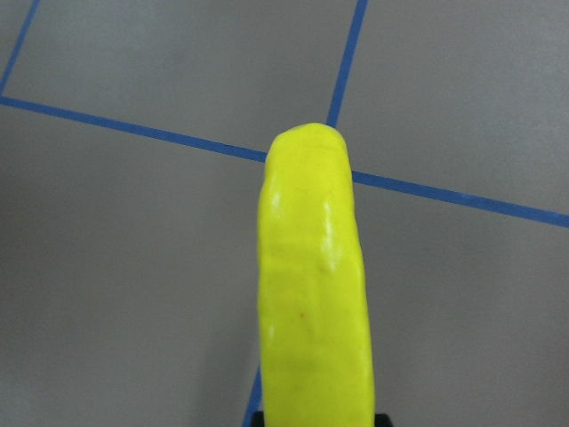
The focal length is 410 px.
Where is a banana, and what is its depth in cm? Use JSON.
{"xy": [316, 368], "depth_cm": 12.4}
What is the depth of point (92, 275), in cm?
40.5
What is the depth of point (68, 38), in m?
0.478
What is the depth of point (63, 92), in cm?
46.3
